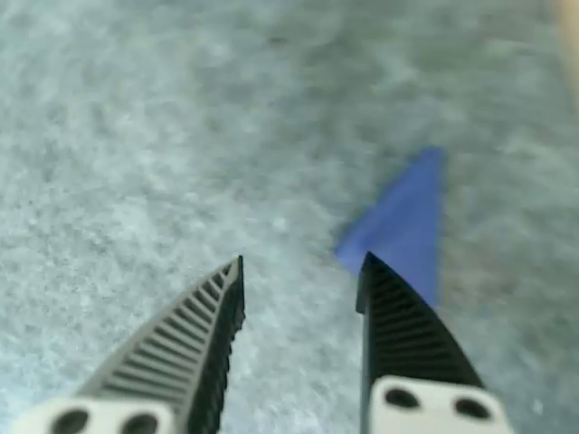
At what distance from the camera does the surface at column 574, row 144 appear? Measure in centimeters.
around 12.0 cm
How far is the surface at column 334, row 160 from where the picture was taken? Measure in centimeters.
around 12.3 cm
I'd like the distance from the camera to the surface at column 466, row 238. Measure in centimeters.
around 13.4 cm
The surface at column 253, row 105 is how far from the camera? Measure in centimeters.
around 11.7 cm
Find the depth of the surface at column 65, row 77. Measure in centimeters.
around 11.3 cm
